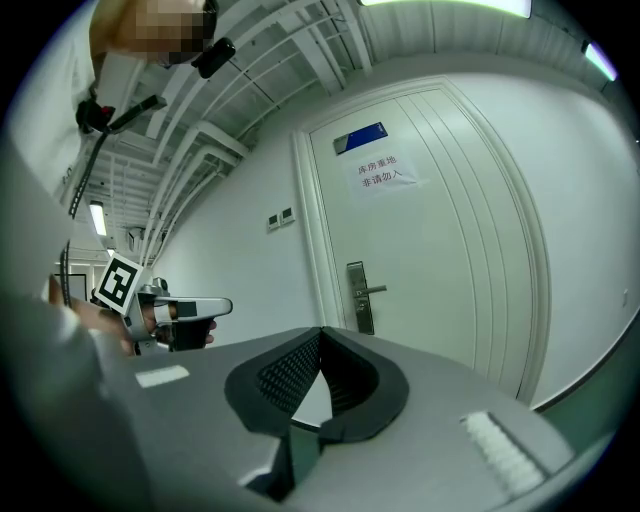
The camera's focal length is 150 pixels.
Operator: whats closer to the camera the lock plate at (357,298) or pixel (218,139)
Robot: Closer: the lock plate at (357,298)
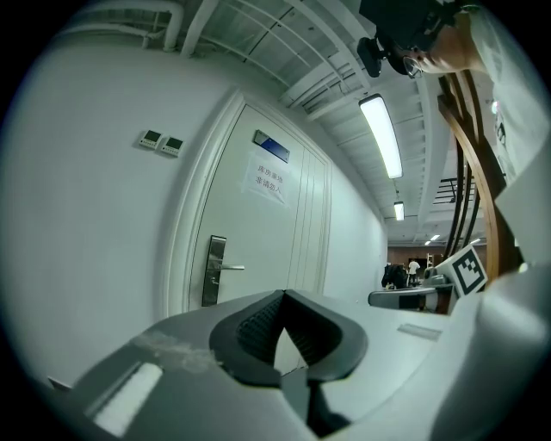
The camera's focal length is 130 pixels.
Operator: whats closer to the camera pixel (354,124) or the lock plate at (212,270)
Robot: Closer: the lock plate at (212,270)
